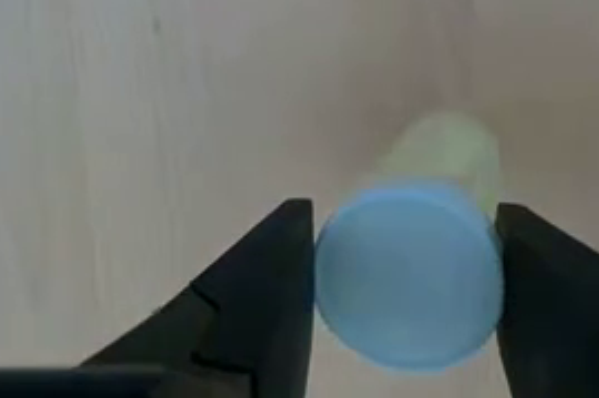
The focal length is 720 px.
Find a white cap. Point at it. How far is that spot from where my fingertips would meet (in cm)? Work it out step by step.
Where the fingertips would meet: pixel (411, 242), depth ≈ 11.0 cm
White cap: pixel (406, 256), depth ≈ 9.5 cm
Forward = object depth − fingertip depth = 9.5 − 11.0 = -1.5 cm
Right of the fingertips ≈ -0.2 cm
Down from the fingertips ≈ -0.1 cm
Distance = √(forward² + right² + down²) = √((-1.5)² + (-0.2)² + (-0.1)²) = 1.5 cm
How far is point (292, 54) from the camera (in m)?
0.16
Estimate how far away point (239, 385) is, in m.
0.06
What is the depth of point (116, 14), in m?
0.17
